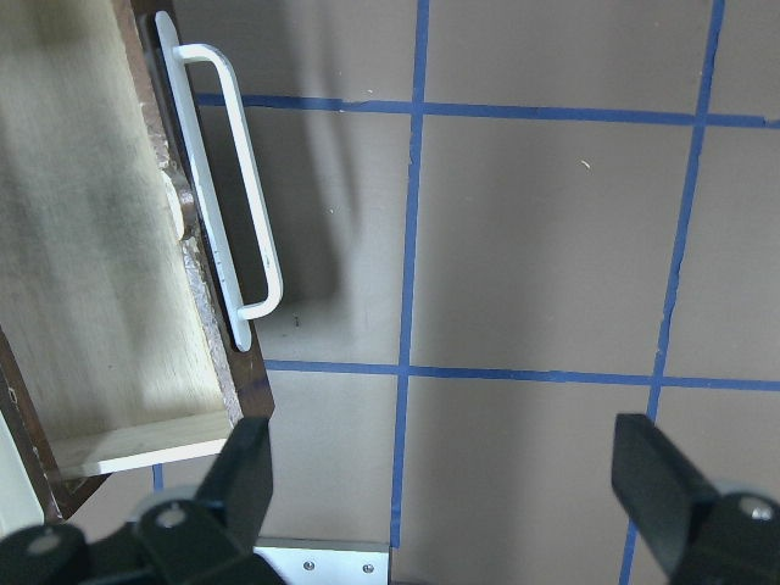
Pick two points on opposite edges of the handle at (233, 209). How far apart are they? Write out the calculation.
True size ≈ 16.5 cm
Edges: (194, 44), (259, 316)
Apparent size = √((259 - 194)² + (316 - 44)²) = 280 px
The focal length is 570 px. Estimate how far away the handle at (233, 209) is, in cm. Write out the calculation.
Distance from the camera = focal length × true size / apparent size = 570 × 16.5 / 280 = 33.6 cm
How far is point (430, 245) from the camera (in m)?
0.50
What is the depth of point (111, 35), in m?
0.38
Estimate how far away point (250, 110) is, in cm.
46.8
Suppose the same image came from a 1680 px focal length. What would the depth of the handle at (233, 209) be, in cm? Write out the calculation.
Distance from the camera = focal length × true size / apparent size = 1680 × 16.5 / 280 = 99.0 cm
